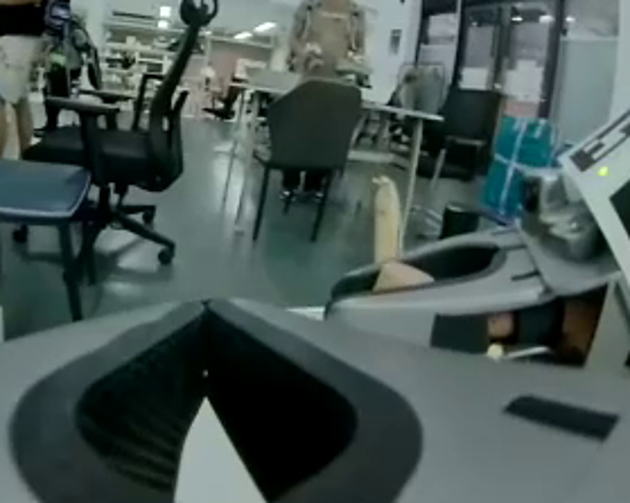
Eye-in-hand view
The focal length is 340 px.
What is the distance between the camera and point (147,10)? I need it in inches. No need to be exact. 151
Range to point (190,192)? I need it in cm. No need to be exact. 201
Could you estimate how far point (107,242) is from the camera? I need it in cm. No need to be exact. 125
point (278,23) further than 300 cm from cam Yes.
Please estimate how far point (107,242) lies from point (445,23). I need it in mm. 5810
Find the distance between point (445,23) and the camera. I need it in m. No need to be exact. 4.75
